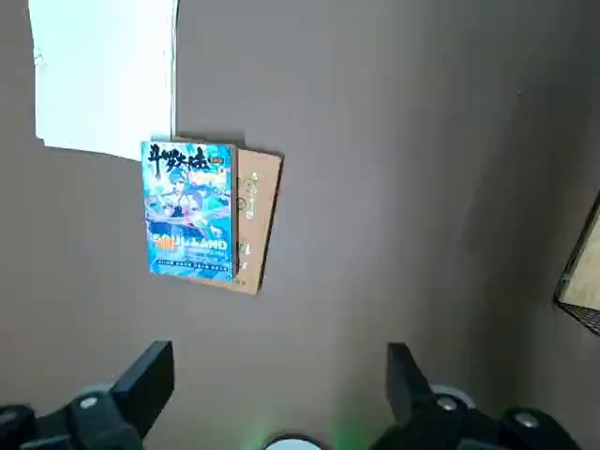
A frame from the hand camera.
Prompt: Along the approach direction, how far must the gripper still advance to reach the book at (x=188, y=177), in m?
Response: 0.398 m

Prompt: Is the book at (x=188, y=177) left or right of the robot hand?
Response: left

